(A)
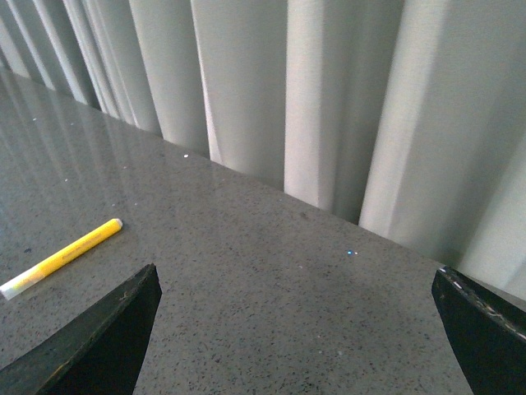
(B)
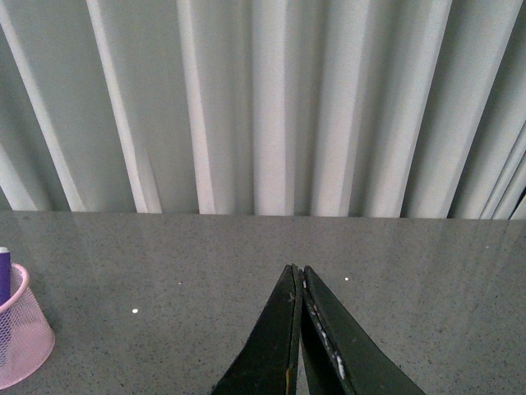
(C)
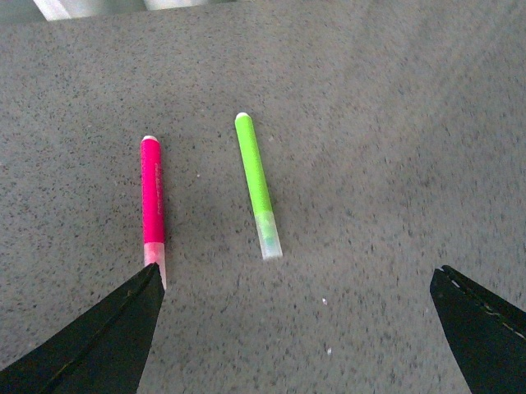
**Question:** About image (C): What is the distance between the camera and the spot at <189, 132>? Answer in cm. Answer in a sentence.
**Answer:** The distance between the lens and the spot at <189, 132> is 29.6 cm.

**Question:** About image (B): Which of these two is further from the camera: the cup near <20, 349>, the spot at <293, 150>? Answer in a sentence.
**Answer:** For the cup near <20, 349> versus the spot at <293, 150>, the deeper object is the spot at <293, 150>.

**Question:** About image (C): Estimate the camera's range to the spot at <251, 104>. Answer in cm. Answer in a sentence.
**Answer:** The distance between the lens and the spot at <251, 104> is 30.8 cm.

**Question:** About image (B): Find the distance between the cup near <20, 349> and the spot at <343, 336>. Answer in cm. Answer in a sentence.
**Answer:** The estimated distance from the spot at <343, 336> to the cup near <20, 349> is 38.5 cm.

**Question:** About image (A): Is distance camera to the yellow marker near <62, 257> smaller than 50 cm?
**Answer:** Yes

